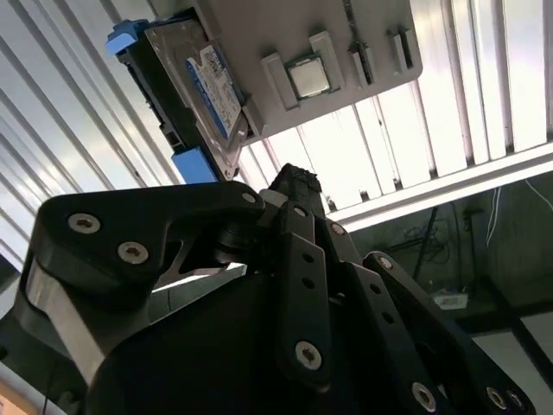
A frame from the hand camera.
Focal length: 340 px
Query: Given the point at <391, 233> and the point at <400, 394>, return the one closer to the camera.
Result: the point at <400, 394>
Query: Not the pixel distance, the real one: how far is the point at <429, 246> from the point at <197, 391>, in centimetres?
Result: 157.2 centimeters
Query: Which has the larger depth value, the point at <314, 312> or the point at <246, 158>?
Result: the point at <246, 158>
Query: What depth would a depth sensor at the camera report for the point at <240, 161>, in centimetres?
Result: 39.0 centimeters
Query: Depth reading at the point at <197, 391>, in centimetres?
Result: 5.6 centimeters
